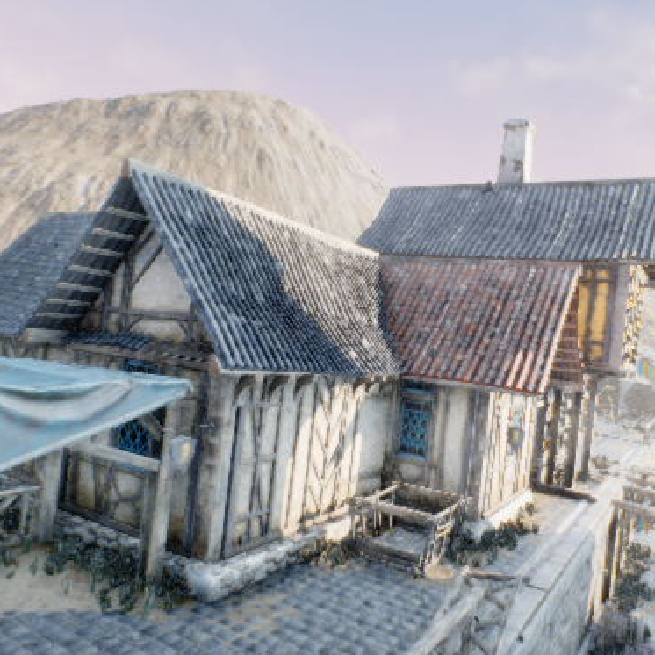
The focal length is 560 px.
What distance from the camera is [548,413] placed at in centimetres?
1685

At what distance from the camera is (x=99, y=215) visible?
32.5 ft

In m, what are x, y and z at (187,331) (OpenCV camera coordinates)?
(-2.24, 0.07, 9.76)

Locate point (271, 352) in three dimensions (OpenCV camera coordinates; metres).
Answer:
(-0.82, 0.39, 9.06)

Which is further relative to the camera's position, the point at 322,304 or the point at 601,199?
the point at 601,199

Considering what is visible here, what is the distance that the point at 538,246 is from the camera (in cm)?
1642

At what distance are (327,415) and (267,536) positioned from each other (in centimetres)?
242

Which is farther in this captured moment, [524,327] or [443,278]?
[443,278]

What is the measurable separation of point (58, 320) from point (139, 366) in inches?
88.2

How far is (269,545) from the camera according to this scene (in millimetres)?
9669

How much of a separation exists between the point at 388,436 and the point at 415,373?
5.71ft

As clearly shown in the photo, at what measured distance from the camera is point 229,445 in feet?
29.4

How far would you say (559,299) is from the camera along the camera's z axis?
39.6 feet

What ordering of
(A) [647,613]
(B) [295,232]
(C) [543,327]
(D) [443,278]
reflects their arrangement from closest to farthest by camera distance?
(C) [543,327] < (B) [295,232] < (D) [443,278] < (A) [647,613]

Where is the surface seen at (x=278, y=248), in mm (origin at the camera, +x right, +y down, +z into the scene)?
(-911, -1592, 11692)

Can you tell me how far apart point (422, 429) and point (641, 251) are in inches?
320

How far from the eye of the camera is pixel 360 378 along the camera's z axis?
37.7ft

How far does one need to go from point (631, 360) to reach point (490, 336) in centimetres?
777

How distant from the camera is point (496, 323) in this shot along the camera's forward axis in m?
12.3

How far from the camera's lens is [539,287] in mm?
12551

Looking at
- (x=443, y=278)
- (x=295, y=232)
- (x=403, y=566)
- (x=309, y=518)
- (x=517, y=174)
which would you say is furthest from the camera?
(x=517, y=174)

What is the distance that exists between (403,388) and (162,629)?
6.89m
